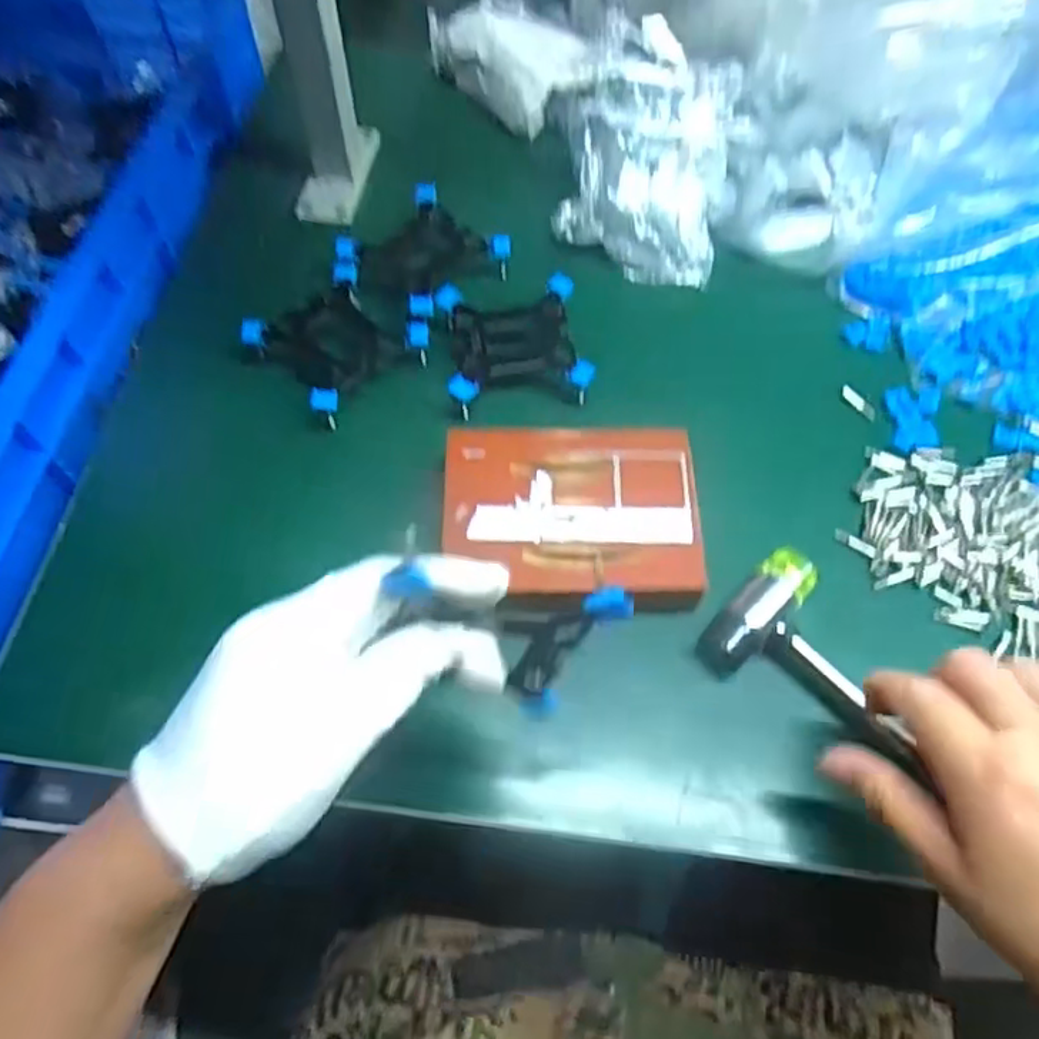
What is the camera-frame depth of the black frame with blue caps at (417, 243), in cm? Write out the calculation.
Edge pixels: (333, 283), (508, 236)
Actual size across the view ≈ 12.3 cm
Size in the image = √((508 − 333)² + (283 − 236)²) = 181 px
Focal length ≈ 820 px
Depth = focal length × actual size / size in the image = 820 × 12.3 / 181 = 55.7 cm
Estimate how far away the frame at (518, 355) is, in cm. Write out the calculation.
Edge pixels: (451, 400), (592, 363)
Actual size across the view ≈ 9.3 cm
Size in the image = √((592 − 451)² + (400 − 363)²) = 146 px
Depth = focal length × actual size / size in the image = 820 × 9.3 / 146 = 52.2 cm
